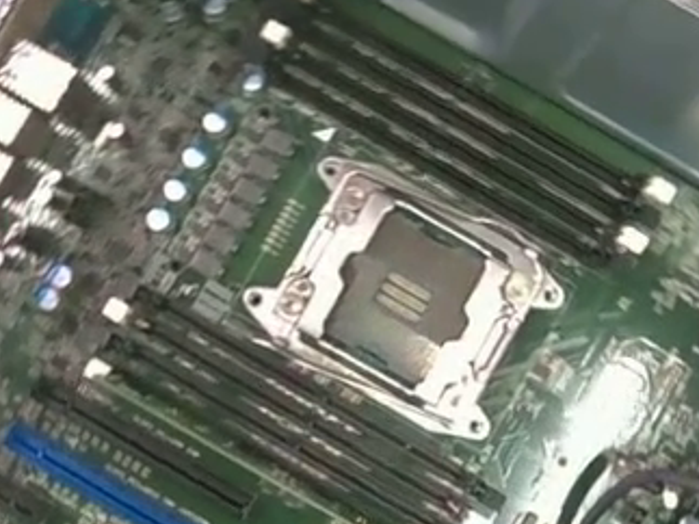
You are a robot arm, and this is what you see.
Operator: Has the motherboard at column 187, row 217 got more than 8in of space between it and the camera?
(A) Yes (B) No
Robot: A
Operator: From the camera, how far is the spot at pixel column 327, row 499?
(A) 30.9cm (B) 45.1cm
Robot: A
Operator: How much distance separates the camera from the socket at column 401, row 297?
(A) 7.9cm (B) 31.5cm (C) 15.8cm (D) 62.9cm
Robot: B
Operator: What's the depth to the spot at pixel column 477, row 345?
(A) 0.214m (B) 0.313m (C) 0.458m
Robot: B
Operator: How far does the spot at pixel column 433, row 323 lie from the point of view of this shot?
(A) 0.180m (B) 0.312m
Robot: B
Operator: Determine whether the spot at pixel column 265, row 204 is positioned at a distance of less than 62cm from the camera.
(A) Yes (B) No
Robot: A
